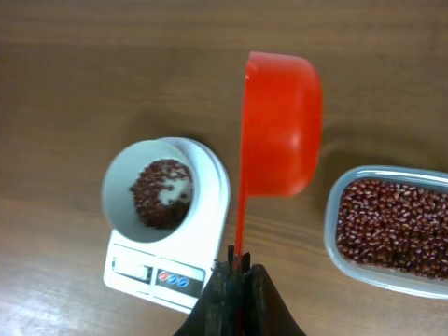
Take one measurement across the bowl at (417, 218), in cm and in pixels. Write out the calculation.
True size ≈ 12.0 cm
Endpoints: (408, 293), (424, 170)
Apparent size = sqrt((424 - 408)^2 + (293 - 170)^2) = 124 px
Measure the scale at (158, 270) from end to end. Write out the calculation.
True size ≈ 22.2 cm
Endpoints: (143, 297), (178, 137)
Apparent size = sqrt((178 - 143)^2 + (297 - 137)^2) = 164 px
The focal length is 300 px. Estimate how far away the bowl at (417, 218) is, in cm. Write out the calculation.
Depth = focal length * true size / apparent size = 300 * 12.0 / 124 = 29.0 cm
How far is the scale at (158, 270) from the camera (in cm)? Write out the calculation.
Depth = focal length * true size / apparent size = 300 * 22.2 / 164 = 40.6 cm
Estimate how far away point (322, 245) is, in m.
0.380
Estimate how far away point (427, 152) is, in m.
0.370
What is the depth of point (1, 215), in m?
0.502
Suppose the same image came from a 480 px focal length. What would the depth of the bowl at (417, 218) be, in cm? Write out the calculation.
Depth = focal length * true size / apparent size = 480 * 12.0 / 124 = 46.5 cm
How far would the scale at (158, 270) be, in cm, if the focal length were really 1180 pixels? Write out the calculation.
Depth = focal length * true size / apparent size = 1180 * 22.2 / 164 = 159.7 cm
